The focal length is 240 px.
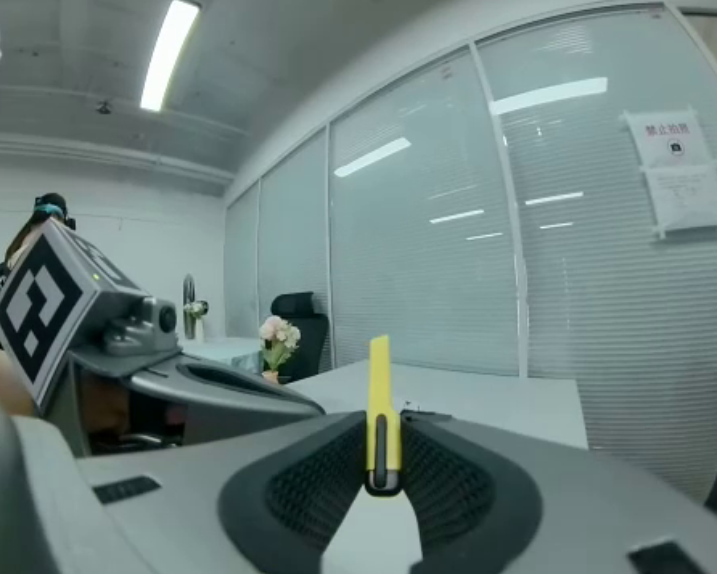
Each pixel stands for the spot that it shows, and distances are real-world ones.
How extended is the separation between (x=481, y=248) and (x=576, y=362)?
1.924ft

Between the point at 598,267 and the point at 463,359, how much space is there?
0.652m

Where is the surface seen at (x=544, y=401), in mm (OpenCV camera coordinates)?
(553, 348, 568)

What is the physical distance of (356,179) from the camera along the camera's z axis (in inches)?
56.40

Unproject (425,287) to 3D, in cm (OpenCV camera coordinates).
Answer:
(31.4, 0.0, 111.2)

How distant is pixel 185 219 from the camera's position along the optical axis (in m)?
2.932

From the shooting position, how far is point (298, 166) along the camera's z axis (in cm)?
190.6

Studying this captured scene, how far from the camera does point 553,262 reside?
737mm

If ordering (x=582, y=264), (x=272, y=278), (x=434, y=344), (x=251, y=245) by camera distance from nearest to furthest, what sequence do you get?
1. (x=582, y=264)
2. (x=434, y=344)
3. (x=272, y=278)
4. (x=251, y=245)

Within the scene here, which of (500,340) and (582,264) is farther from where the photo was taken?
(500,340)

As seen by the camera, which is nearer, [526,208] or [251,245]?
[526,208]

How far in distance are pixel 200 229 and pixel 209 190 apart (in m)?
0.626

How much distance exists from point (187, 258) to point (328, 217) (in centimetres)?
244.9

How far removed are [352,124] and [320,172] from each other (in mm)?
412

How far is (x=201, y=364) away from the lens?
0.483 feet

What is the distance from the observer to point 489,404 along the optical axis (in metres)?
0.629

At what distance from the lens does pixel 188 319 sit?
231.7cm

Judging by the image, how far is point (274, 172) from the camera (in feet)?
7.247

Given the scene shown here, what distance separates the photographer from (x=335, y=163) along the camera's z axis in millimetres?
1578

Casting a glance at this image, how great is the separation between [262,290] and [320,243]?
0.949 m

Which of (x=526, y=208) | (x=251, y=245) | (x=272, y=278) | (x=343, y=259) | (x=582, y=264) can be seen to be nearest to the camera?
(x=582, y=264)

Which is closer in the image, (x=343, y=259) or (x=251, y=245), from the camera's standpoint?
(x=343, y=259)

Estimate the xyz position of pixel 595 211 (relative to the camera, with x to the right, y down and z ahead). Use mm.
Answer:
(845, -278, 619)
